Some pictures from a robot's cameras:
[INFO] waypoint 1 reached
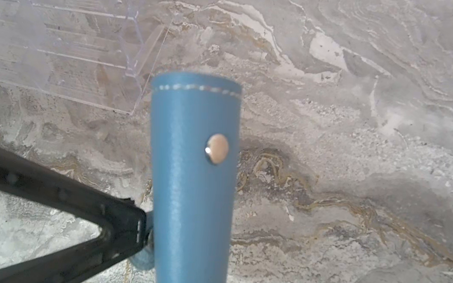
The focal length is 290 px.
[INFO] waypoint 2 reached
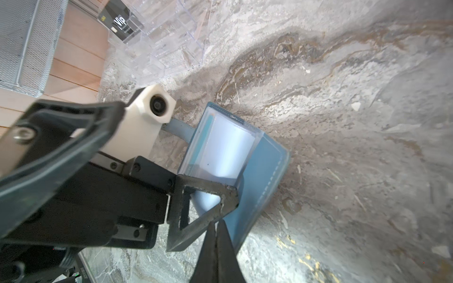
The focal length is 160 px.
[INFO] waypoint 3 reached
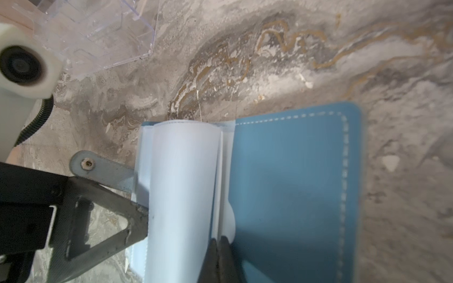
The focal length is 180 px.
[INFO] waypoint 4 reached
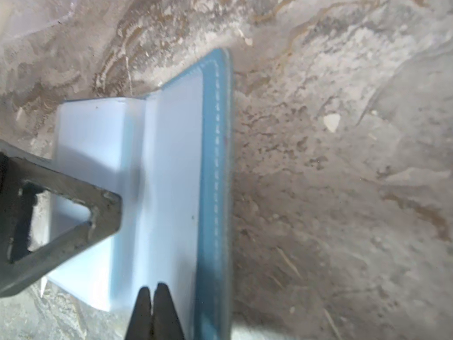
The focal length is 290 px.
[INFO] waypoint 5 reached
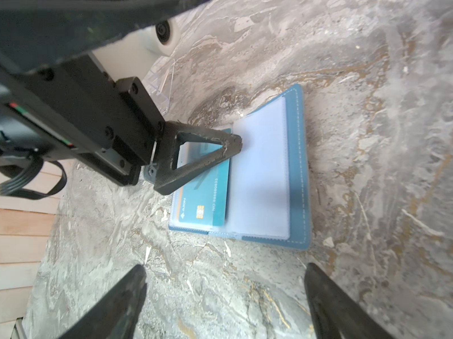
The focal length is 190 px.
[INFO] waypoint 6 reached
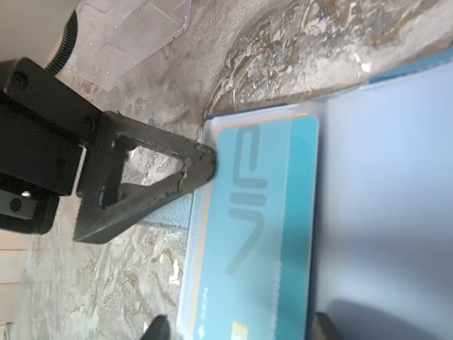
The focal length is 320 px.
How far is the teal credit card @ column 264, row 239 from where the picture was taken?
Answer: 0.117 m, roughly.
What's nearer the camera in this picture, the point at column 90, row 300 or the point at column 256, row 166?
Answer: The point at column 256, row 166, I think.
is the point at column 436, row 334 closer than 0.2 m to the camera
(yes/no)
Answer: Yes.
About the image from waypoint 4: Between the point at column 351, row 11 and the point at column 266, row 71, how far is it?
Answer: Just about 0.034 m.
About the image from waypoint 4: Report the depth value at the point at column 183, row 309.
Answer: The point at column 183, row 309 sits about 0.100 m away.
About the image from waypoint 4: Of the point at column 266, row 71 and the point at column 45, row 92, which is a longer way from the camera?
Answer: The point at column 45, row 92 is the farther one.
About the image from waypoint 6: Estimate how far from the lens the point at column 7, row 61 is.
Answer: About 0.142 m from the camera.
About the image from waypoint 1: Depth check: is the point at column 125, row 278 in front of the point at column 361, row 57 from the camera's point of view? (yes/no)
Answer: Yes.
